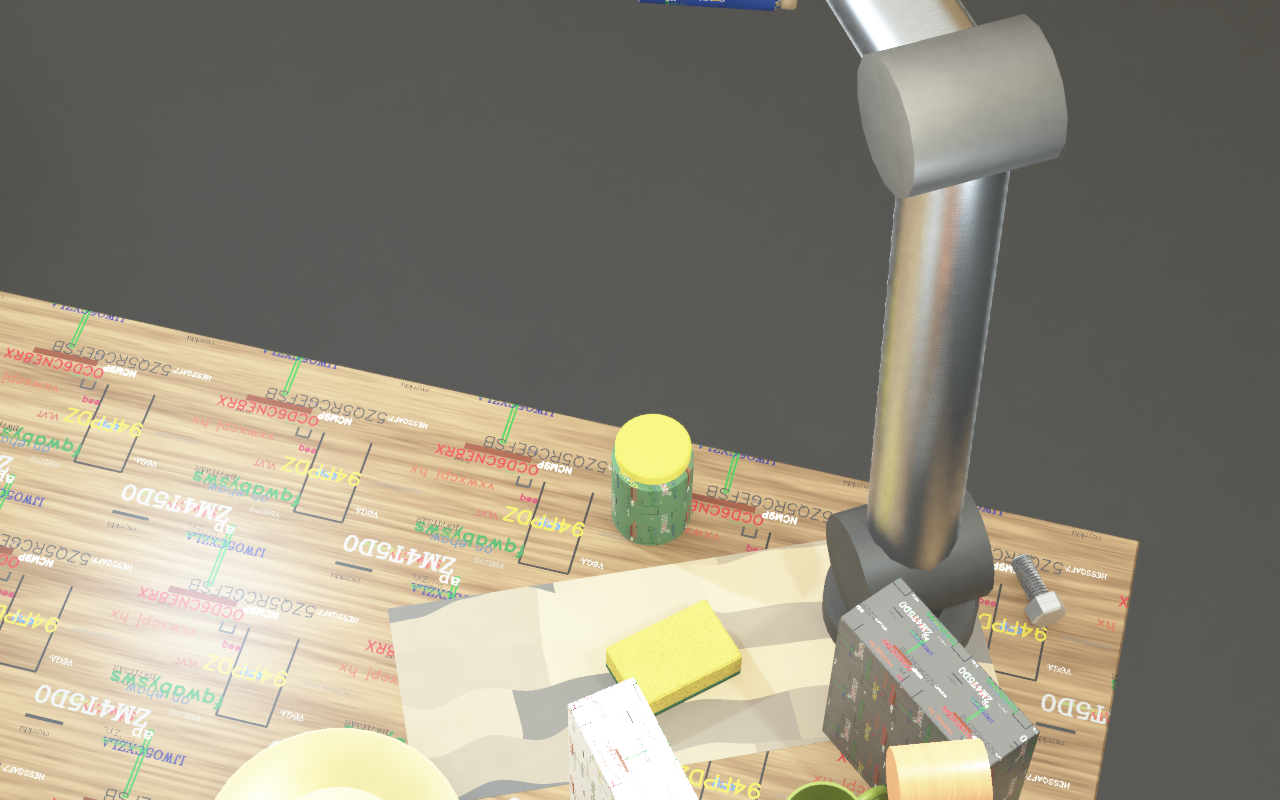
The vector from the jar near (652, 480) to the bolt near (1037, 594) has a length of 0.4 metres.
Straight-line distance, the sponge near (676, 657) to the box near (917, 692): 0.3 metres.
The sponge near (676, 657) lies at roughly 2.3 metres from the camera.
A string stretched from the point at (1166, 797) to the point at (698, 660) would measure 1.0 metres.
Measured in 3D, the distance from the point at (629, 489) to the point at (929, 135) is 0.6 metres.
